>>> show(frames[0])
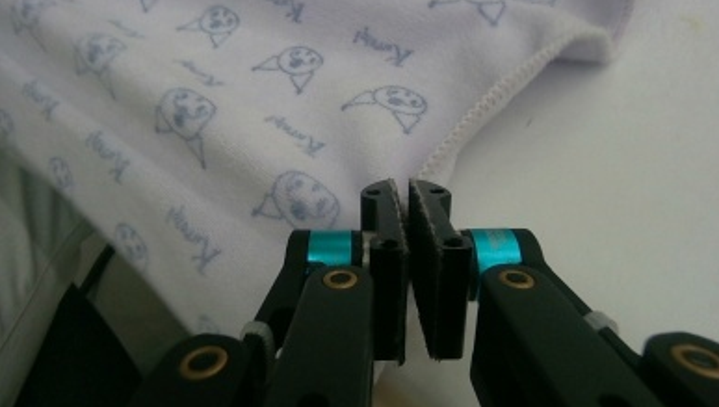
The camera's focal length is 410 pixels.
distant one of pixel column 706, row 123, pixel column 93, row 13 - pixel column 93, row 13
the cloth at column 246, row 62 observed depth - 163 millimeters
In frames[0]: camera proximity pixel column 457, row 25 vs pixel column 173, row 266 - pixel column 173, row 266
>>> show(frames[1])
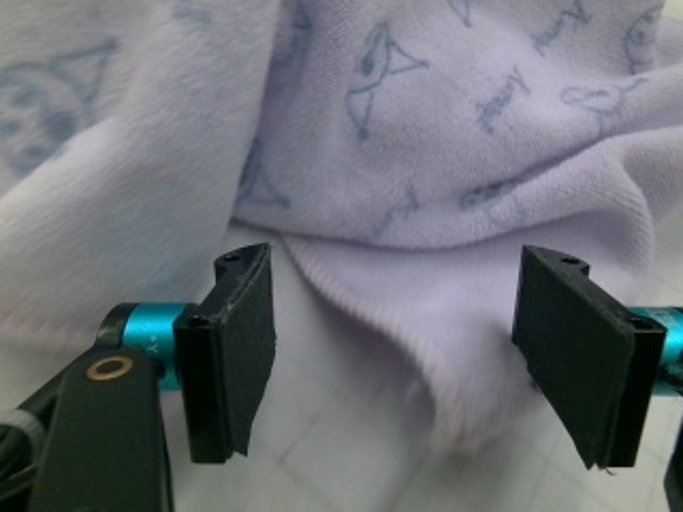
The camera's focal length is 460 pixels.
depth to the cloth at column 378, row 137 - 107 millimeters
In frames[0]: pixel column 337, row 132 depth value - 133 millimeters
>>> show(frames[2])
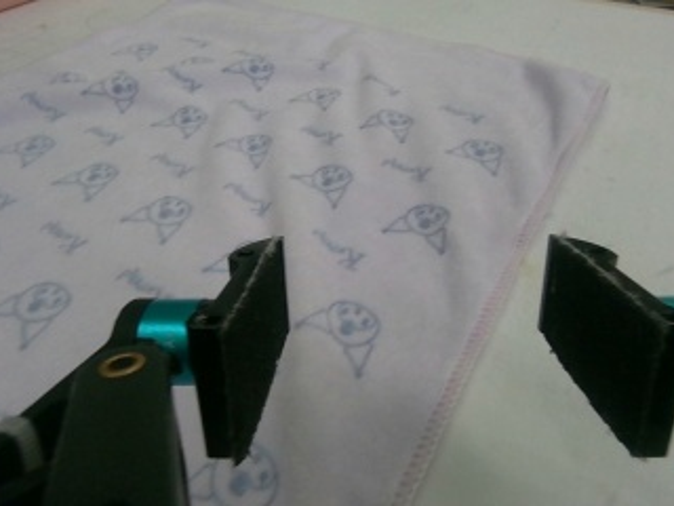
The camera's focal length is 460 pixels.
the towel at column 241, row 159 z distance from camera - 237 millimeters
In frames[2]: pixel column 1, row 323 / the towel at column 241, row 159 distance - 121 millimeters
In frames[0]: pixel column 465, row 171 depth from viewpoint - 127 millimeters
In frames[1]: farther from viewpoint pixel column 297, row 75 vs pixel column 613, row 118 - pixel column 613, row 118
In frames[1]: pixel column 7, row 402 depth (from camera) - 97 millimeters
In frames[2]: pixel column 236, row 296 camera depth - 80 millimeters
